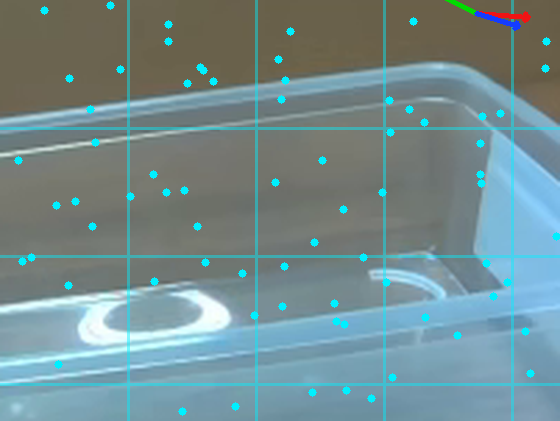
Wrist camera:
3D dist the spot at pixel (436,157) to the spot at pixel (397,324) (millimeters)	182
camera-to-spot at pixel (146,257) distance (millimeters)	421
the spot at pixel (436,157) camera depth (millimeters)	422
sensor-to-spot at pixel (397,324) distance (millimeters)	252
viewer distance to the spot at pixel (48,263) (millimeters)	412
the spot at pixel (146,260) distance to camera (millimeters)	421
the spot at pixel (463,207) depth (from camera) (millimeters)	430
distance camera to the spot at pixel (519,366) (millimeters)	268
